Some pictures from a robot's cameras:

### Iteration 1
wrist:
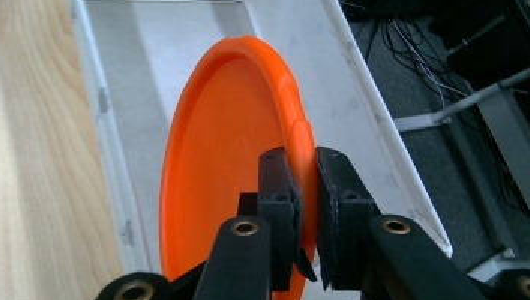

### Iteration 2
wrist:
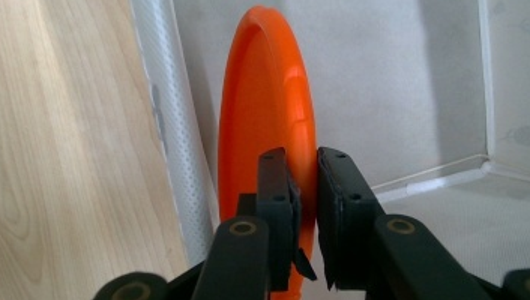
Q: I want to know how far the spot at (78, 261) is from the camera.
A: It's about 266 mm away.
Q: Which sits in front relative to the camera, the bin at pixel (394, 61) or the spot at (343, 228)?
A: The closer one is the spot at (343, 228).
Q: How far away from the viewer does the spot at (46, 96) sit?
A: I'd estimate 244 mm.
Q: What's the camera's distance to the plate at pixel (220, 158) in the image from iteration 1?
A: 211 mm or so.
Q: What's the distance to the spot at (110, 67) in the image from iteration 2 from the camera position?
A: Roughly 248 mm.
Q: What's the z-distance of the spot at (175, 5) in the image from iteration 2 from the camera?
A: Estimated at 249 mm.
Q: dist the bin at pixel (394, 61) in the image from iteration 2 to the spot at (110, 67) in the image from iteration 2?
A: About 231 mm, straight-line.
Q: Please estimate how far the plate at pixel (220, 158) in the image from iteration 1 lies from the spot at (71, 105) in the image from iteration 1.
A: I'd say 292 mm.
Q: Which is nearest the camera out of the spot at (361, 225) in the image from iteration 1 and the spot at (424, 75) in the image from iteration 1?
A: The spot at (361, 225) in the image from iteration 1 is closer.
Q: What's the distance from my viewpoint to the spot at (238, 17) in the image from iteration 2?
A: The spot at (238, 17) in the image from iteration 2 sits about 258 mm away.
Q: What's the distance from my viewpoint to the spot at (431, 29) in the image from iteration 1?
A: It's about 1880 mm away.
